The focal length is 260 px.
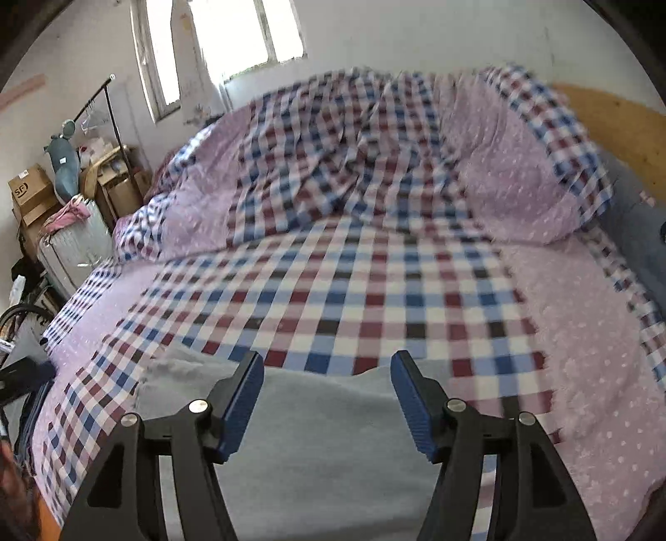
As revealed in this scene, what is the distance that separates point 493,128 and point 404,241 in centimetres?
38.0

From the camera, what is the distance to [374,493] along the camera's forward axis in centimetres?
12.3

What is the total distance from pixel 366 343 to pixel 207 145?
774mm

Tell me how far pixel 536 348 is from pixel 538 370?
0.03 meters

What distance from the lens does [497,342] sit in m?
0.23

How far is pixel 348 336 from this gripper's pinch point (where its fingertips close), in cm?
15.1

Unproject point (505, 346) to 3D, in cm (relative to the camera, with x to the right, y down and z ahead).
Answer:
(19.3, 6.3, 22.5)

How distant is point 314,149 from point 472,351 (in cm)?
55.4

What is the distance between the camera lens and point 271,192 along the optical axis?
535 mm

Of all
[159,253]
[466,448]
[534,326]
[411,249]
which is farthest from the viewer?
[159,253]

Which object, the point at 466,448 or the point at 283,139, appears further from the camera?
the point at 283,139

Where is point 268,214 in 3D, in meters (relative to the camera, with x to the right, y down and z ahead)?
(-0.128, -0.158, 0.523)

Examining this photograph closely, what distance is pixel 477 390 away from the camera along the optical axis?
0.20 metres

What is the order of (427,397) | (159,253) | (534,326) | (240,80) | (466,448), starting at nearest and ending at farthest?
1. (466,448)
2. (427,397)
3. (534,326)
4. (159,253)
5. (240,80)

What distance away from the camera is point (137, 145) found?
106.0cm

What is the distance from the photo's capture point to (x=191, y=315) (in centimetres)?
36.4

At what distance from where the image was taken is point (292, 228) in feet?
1.67

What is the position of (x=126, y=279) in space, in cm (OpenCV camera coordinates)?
(-56.3, -2.8, 55.6)

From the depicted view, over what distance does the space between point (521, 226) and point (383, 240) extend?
0.27 metres

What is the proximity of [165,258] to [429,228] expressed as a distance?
1.997ft

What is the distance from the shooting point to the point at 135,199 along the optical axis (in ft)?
3.60

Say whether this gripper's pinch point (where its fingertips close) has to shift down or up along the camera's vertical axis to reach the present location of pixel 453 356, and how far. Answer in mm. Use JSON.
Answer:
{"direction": "down", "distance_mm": 33}

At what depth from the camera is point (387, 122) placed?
540 mm

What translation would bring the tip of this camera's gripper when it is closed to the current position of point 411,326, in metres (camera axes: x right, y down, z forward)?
(0.093, 0.005, 0.146)

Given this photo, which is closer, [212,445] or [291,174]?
[212,445]

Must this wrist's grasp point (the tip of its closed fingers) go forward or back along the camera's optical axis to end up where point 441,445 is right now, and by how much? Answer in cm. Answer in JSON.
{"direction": "back", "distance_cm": 7.4}

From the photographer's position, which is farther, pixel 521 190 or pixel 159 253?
pixel 159 253
